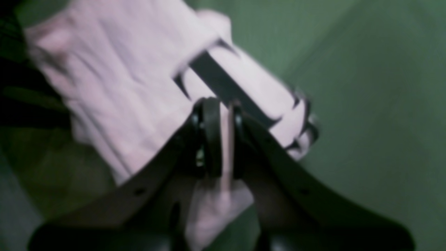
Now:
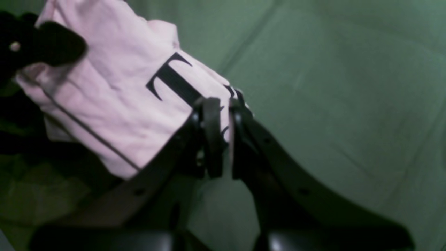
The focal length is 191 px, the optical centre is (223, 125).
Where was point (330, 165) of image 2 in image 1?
[431, 223]
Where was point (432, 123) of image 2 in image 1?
out of view
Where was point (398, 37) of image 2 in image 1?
out of view
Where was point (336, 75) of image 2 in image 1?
out of view
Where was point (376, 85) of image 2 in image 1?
out of view
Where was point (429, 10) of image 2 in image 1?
out of view
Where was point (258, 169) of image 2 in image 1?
on the gripper
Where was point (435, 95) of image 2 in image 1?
out of view
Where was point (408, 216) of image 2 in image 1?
out of view
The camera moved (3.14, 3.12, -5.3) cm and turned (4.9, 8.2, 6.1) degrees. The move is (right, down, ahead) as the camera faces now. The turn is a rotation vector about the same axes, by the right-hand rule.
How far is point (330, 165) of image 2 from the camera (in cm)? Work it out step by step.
In image 1: (431, 223)
Lens distortion: too large to triangulate
Estimated depth ≈ 22.3 cm
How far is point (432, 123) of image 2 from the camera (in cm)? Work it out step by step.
In image 1: out of view, so can't triangulate
Estimated depth ≈ 22.3 cm
